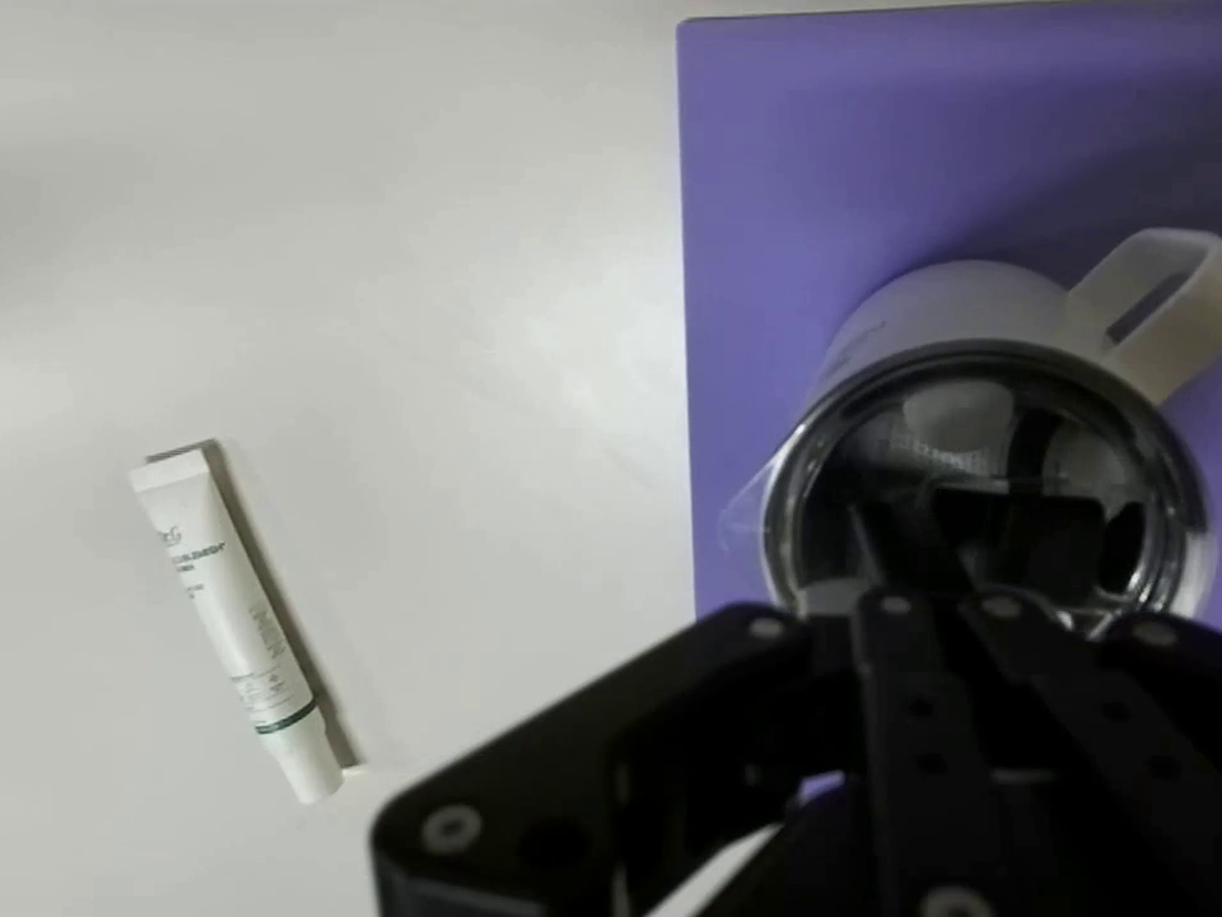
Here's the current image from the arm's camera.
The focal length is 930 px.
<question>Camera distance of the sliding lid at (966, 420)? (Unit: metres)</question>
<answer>0.181 metres from the camera.</answer>
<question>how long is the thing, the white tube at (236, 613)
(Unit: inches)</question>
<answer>I'd say 5.5 inches.</answer>
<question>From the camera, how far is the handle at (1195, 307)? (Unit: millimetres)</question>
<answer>Close to 173 millimetres.</answer>
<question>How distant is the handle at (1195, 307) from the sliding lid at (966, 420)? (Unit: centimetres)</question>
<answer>About 4.6 centimetres, straight-line.</answer>
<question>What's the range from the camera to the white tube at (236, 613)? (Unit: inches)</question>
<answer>About 13.5 inches from the camera.</answer>
